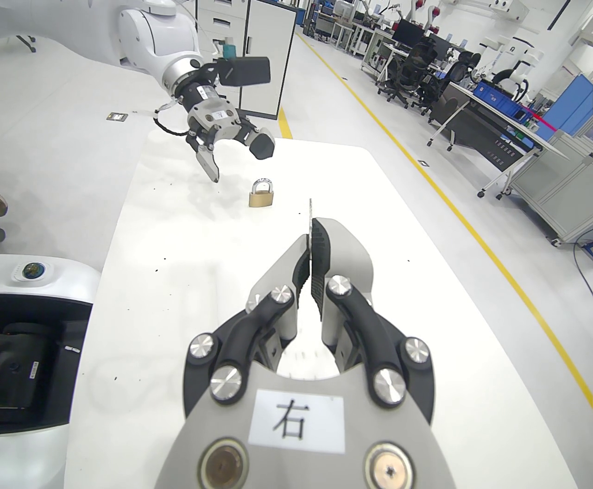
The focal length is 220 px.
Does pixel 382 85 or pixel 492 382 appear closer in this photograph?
pixel 492 382

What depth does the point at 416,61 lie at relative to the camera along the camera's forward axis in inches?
151.78

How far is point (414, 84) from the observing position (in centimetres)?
421.7

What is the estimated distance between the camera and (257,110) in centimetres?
225.4

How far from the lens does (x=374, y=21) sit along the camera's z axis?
453.7 cm

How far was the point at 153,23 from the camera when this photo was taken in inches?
10.91

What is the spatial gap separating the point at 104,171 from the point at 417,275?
1811 mm

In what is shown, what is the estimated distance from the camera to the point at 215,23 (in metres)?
1.715

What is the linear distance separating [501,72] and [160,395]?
4662 millimetres

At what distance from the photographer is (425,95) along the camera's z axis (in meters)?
4.377

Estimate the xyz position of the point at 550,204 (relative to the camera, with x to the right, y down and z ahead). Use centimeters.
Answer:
(263.4, -31.4, 228.7)

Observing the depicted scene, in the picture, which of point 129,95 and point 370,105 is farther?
point 370,105

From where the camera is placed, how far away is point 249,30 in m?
1.789

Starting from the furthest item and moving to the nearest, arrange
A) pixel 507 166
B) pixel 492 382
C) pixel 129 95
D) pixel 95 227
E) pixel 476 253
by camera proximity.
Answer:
pixel 507 166 → pixel 129 95 → pixel 476 253 → pixel 95 227 → pixel 492 382

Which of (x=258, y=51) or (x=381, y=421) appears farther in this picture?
(x=258, y=51)

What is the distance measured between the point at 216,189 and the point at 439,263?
47.4 cm

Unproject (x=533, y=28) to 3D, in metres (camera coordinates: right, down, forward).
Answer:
(4.515, -4.126, 3.863)

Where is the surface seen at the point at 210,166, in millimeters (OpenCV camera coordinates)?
(-150, -106, 341)

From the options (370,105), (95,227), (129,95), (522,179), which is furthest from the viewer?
(370,105)

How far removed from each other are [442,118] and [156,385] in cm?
458.2

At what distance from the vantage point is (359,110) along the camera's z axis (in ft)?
10.664

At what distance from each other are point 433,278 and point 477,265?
1.638 m

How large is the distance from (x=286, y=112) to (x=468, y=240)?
2293 millimetres
